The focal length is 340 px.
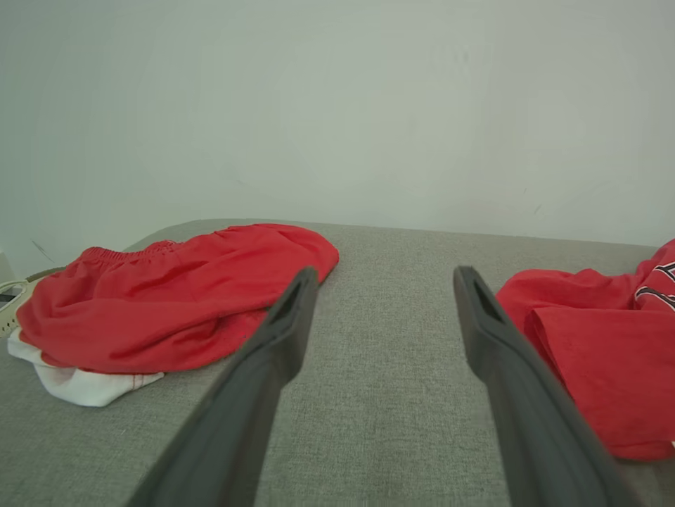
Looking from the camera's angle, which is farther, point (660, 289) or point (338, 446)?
point (660, 289)

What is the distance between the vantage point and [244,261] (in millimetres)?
333

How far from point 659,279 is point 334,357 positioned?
1.051ft

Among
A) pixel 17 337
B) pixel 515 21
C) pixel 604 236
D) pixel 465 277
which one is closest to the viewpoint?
pixel 465 277

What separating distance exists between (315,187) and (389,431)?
0.507 meters

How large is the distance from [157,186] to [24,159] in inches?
10.70

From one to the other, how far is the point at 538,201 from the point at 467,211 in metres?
0.132

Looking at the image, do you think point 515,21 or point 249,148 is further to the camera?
point 249,148

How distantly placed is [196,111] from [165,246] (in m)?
0.358

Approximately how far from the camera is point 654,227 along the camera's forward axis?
22.38 inches

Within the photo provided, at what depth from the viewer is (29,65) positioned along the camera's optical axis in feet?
2.071

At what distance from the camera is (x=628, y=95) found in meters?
0.493

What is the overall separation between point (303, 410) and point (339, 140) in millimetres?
491

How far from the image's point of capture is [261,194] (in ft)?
2.177

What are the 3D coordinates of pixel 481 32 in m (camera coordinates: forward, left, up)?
(0.499, -0.221, 0.344)

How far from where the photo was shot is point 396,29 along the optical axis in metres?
0.519

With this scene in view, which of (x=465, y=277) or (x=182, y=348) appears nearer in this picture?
(x=465, y=277)

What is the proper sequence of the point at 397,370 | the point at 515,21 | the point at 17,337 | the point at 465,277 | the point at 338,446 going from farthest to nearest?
1. the point at 515,21
2. the point at 17,337
3. the point at 397,370
4. the point at 338,446
5. the point at 465,277

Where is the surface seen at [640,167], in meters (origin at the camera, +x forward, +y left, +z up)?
(0.532, -0.542, 0.157)

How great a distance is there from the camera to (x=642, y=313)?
0.708 feet

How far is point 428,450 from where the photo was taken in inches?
7.25

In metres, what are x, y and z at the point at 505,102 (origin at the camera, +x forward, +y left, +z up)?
(0.531, -0.277, 0.252)

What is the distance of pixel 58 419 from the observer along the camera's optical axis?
0.218m
